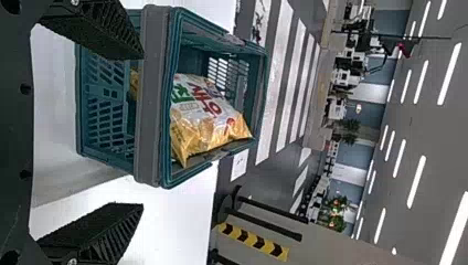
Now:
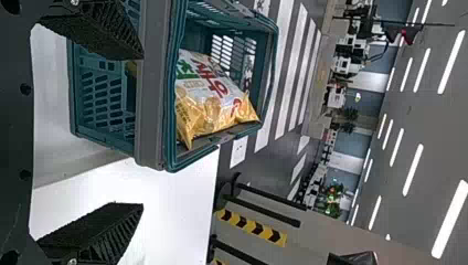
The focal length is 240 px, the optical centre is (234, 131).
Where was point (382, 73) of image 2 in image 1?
[382, 84]
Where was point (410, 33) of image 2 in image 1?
[407, 46]
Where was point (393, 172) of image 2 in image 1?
[396, 184]
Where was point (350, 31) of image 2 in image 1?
[348, 44]
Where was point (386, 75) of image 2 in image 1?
[387, 86]
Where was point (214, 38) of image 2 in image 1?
[210, 60]
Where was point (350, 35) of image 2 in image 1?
[349, 48]
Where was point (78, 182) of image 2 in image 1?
[82, 198]
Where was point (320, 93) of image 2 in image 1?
[321, 105]
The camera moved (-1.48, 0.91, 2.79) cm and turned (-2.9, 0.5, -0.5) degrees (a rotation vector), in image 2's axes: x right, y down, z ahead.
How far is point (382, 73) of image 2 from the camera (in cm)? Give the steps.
Match in image 1: (382, 84)
Lens distortion: small
With the camera's turn undone = (382, 84) rotated by (2.9, -0.5, 0.5) degrees = (381, 73)
Parallax in x = 381 − 382 = -1 px, too small to triangulate
Depth by eye ≈ 1261.5 cm
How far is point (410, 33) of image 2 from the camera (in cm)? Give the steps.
Match in image 1: (407, 46)
Lens distortion: small
With the camera's turn undone = (407, 46) rotated by (2.9, -0.5, 0.5) degrees = (408, 34)
Parallax in x = 408 − 410 = -2 px, too small to triangulate
Depth by eye ≈ 504.2 cm
